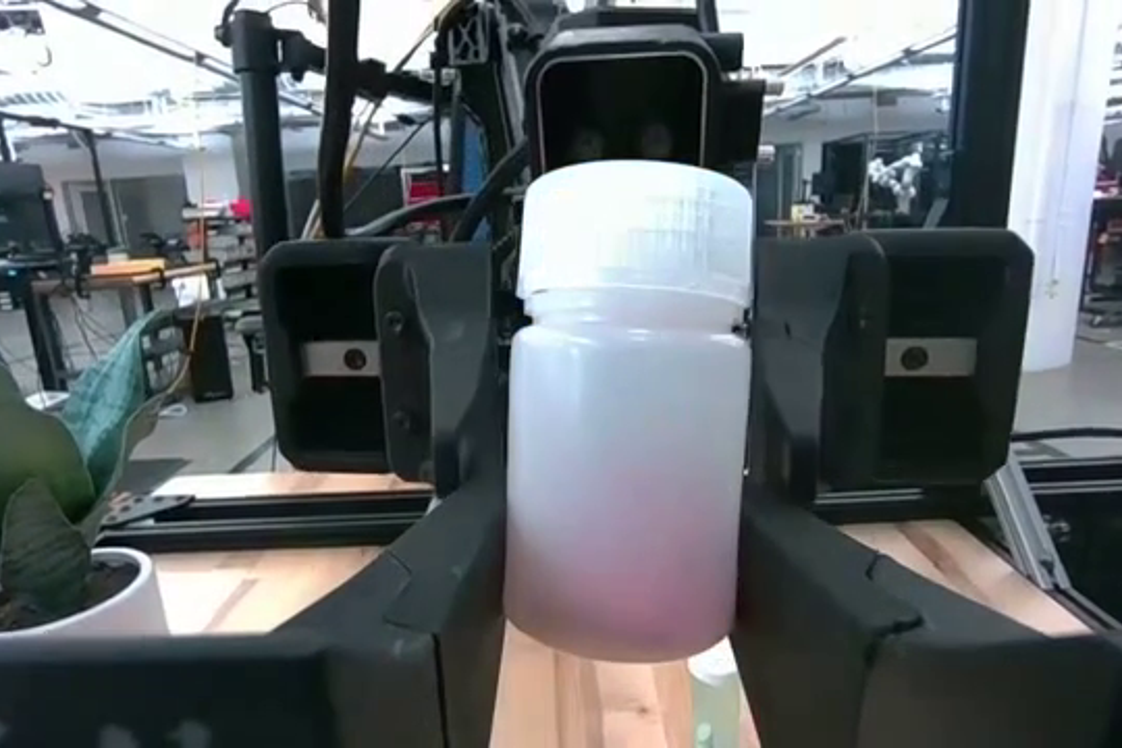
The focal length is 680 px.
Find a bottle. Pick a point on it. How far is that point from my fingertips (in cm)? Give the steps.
Where the fingertips would meet: pixel (613, 497), depth: about 11.0 cm
Bottle: pixel (634, 283), depth: about 8.1 cm
Forward = object depth - fingertip depth = 8.1 - 11.0 = -2.9 cm
Right of the fingertips: about 0.0 cm
Down from the fingertips: about -3.1 cm
Distance = sqrt(forward^2 + right^2 + down^2) = sqrt((-2.9)^2 + 0.0^2 + (-3.1)^2) = 4.2 cm
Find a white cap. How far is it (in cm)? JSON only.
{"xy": [634, 225], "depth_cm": 8.1}
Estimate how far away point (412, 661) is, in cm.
5.5
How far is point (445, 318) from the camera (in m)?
0.140
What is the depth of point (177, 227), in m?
4.557
